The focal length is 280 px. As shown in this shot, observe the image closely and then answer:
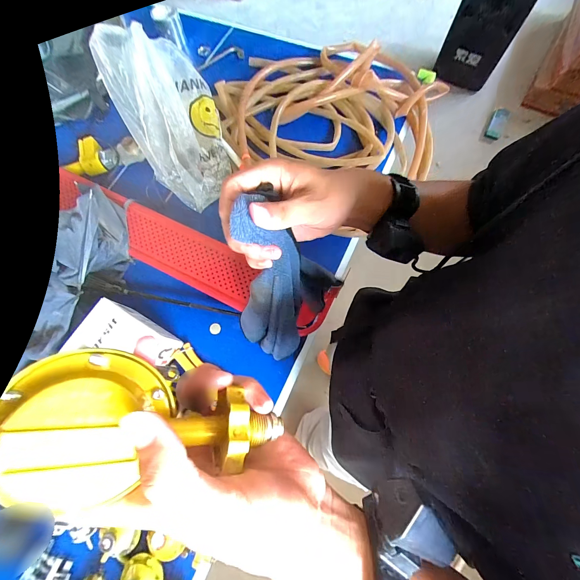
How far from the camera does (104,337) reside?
2.036ft

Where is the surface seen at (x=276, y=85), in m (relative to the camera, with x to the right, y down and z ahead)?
(-0.050, -0.740, 1.016)

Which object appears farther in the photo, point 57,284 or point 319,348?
point 319,348

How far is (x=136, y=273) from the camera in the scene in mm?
757

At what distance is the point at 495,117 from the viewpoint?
75.20 inches

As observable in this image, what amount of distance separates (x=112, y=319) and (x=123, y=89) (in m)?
0.61

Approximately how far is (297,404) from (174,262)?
37.59 inches

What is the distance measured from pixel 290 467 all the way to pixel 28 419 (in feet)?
0.46

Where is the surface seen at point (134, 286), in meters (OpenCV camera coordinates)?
(-0.416, -0.011, 0.753)

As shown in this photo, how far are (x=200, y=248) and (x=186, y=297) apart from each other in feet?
0.45

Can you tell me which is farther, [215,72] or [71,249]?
[215,72]

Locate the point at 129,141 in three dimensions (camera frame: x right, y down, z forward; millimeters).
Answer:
(-513, -475, 898)

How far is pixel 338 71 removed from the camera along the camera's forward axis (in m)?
0.94

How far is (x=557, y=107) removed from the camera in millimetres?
1859

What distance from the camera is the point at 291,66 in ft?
3.38

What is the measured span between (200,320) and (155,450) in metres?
0.63

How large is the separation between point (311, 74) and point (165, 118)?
0.56 meters

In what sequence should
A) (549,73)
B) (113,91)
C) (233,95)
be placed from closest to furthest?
(113,91) → (233,95) → (549,73)

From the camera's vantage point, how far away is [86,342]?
1.992 ft

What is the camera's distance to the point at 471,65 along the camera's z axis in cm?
201.4

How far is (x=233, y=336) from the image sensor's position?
2.380ft

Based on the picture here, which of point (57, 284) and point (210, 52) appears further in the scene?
point (210, 52)

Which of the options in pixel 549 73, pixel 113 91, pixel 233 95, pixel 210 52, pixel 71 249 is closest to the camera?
pixel 71 249
